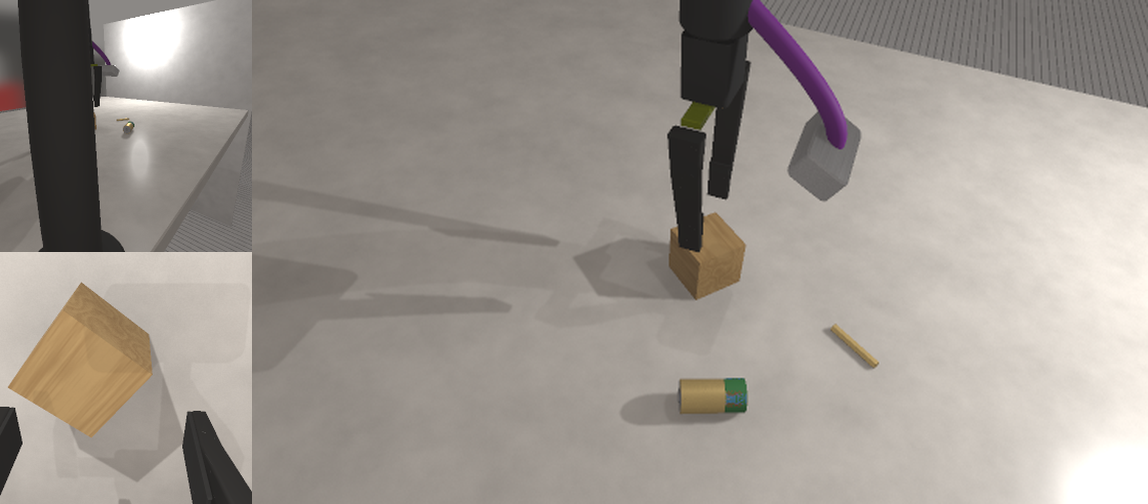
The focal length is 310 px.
Find the depth of pixel (38,259).
(a) 8.2 cm (b) 11.5 cm (c) 5.8 cm (d) 16.2 cm
(d)
How far is the block @ (86,363) from me, looking through this camera?
(a) 21.0 cm (b) 9.1 cm (c) 13.8 cm
(c)
Please report the distance between the lens and pixel (121,442).
(a) 106.7 cm (b) 48.9 cm (c) 22.4 cm
(c)
Compute the depth of pixel (189,396) in camera coordinates.
(a) 98.1 cm (b) 20.3 cm (c) 44.6 cm
(b)
Report the depth value at pixel (102,291).
(a) 59.3 cm (b) 110.9 cm (c) 17.0 cm (d) 31.7 cm
(c)
How far from pixel (38,259) is the block @ (86,363)?
(a) 6.6 cm (b) 14.2 cm
(a)
What's the camera depth reading for pixel (24,388)?
(a) 3.8 cm (b) 7.5 cm (c) 14.6 cm (d) 28.5 cm
(c)
Compute the depth of pixel (113,405) in camera coordinates.
(a) 86.0 cm (b) 48.0 cm (c) 14.9 cm (d) 26.8 cm
(c)
